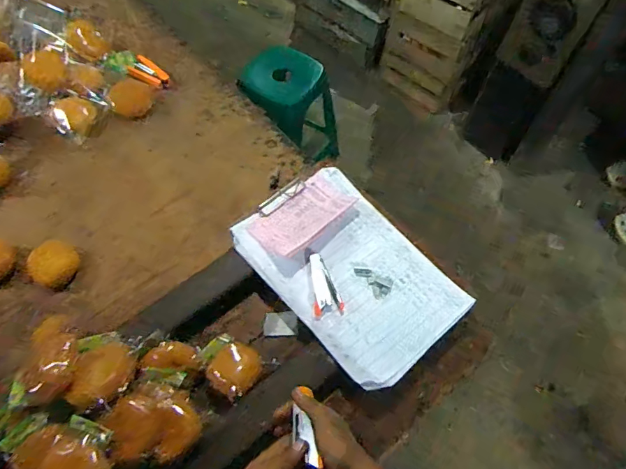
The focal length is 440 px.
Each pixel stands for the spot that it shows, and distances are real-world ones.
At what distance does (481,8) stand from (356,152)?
0.754 meters

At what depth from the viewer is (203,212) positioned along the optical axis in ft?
2.610

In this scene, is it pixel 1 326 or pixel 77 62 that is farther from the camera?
pixel 77 62

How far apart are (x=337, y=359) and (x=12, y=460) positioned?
40.6 centimetres

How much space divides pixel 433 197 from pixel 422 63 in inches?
22.17

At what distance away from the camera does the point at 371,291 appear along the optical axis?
0.672m

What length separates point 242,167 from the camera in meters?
0.845

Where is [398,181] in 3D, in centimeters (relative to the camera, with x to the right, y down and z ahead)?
(39.1, -24.4, 202.4)

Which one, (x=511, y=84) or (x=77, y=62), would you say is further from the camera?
(x=511, y=84)

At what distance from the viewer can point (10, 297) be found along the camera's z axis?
26.82 inches

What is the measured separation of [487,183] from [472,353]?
1250mm

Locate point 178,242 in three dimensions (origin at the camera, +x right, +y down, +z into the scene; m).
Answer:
(-0.232, 0.014, 0.763)

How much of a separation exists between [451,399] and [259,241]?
3.351ft

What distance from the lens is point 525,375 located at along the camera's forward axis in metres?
1.448

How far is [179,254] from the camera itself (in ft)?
2.463

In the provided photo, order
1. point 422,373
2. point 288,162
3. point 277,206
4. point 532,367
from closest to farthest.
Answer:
point 422,373, point 277,206, point 288,162, point 532,367

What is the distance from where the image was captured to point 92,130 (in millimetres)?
860

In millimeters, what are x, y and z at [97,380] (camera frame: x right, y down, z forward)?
(-263, 178, 539)

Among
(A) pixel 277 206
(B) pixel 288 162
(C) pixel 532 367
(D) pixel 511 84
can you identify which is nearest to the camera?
(A) pixel 277 206

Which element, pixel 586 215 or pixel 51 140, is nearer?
pixel 51 140

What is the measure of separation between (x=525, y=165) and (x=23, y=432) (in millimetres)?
1852

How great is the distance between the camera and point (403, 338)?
0.639 metres

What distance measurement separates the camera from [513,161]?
6.020ft
